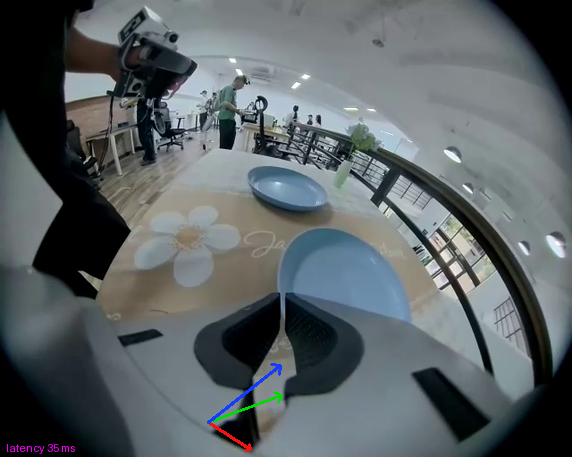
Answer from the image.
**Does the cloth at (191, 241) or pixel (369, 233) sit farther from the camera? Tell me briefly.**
The more distant is pixel (369, 233).

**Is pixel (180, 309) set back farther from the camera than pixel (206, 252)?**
No

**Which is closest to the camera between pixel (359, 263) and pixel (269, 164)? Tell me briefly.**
Pixel (359, 263) is nearer.

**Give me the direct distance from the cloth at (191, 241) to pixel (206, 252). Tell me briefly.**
Best guess: 3.5 centimetres.

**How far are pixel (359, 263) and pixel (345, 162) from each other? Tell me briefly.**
Best guess: 47.8 centimetres.

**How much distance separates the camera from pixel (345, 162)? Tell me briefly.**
Roughly 53.4 centimetres.

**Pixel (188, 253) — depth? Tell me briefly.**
Roughly 18.1 centimetres from the viewpoint.

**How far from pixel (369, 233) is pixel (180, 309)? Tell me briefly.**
I get 46.8 centimetres.

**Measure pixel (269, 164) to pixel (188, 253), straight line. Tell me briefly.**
Straight line: 51.6 centimetres.

